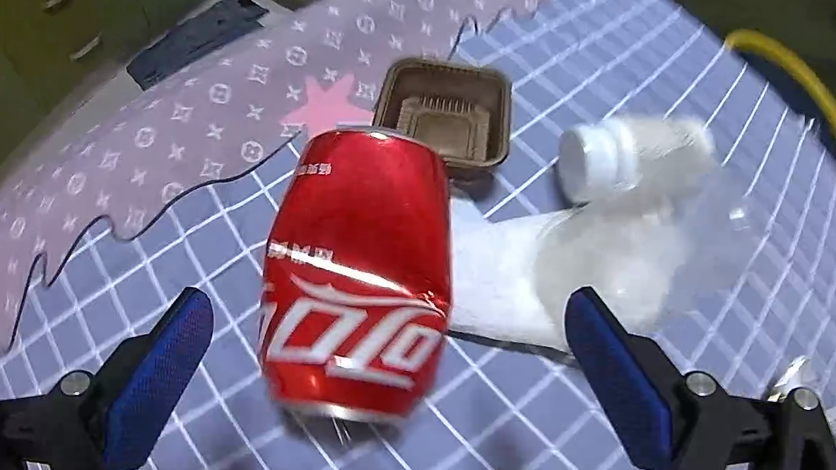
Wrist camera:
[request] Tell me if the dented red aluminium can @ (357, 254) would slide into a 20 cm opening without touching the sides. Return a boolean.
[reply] true
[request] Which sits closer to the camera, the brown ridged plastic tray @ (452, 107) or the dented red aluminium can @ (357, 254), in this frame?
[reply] the dented red aluminium can
